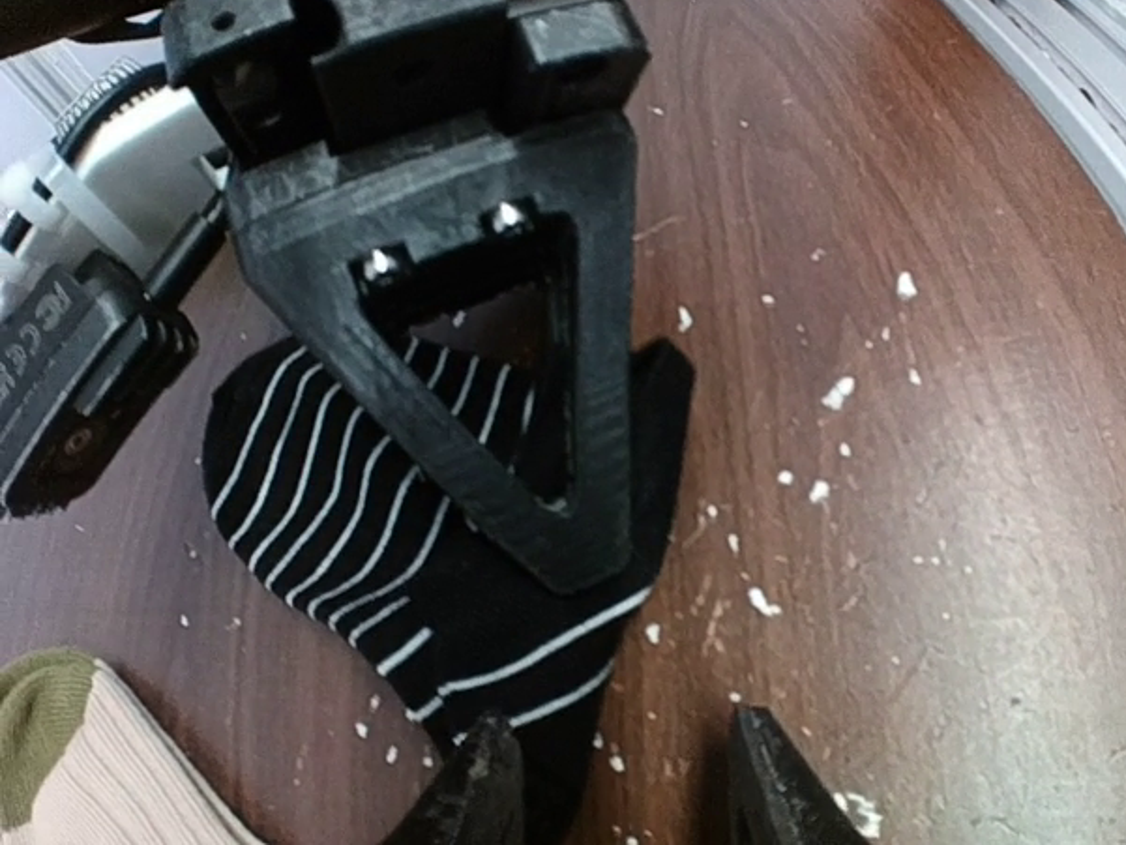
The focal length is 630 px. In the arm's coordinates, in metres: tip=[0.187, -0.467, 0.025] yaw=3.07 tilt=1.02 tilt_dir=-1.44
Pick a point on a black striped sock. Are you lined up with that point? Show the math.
Black striped sock: at (323, 506)
Spot straight below the gripper: (646, 737)
Gap right in the picture ≈ -0.080 m
Gap up in the picture ≈ 0.050 m
Picture right, in the arm's axes = (cos(yaw), sin(yaw)) = (cos(3.07), sin(3.07)) = (-0.997, 0.072)
Picture up, in the arm's axes = (-sin(yaw), cos(yaw)) = (-0.072, -0.997)
Move = gap right × picture right + gap up × picture up = -0.080 × (-0.997, 0.072) + 0.050 × (-0.072, -0.997) = (0.076, -0.056) m
New position = tip + move = (0.187, -0.467) + (0.076, -0.056) = (0.263, -0.523) m
Distance to move = √(0.076² + (-0.056)²) = 0.094 m
Lined up (within 0.02 m)? 0.094 ≥ 0.02, so no
